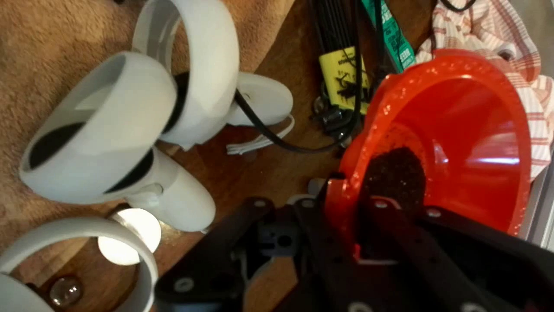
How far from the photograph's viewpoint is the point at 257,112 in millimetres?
255

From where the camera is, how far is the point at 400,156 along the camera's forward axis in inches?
7.46

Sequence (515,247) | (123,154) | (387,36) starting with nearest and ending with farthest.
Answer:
1. (515,247)
2. (123,154)
3. (387,36)

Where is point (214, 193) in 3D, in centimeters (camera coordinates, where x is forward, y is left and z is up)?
(27.5, 5.7, -3.2)

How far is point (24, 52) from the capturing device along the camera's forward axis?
0.640ft

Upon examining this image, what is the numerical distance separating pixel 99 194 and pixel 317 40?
0.24m

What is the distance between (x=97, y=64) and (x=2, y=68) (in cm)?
5.0

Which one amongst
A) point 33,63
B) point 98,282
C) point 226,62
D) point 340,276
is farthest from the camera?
point 98,282

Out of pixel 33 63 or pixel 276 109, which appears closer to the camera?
pixel 33 63

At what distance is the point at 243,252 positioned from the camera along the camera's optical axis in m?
0.11

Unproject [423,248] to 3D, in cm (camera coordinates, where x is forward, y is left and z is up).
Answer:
(9.1, -4.1, -2.6)

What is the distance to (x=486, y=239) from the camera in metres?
0.10

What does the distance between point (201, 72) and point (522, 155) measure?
180 mm

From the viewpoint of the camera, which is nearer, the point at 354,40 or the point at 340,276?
the point at 340,276

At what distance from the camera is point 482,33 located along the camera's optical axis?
0.41m

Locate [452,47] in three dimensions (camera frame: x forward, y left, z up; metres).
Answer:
(0.378, -0.206, 0.130)

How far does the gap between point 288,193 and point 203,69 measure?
0.568 feet

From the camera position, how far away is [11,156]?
0.20 metres

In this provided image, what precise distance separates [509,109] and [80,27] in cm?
26.0

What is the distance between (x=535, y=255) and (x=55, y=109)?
25.5 centimetres

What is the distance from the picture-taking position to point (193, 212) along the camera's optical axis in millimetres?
240

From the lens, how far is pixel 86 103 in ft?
0.69

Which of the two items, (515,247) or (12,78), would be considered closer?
(515,247)
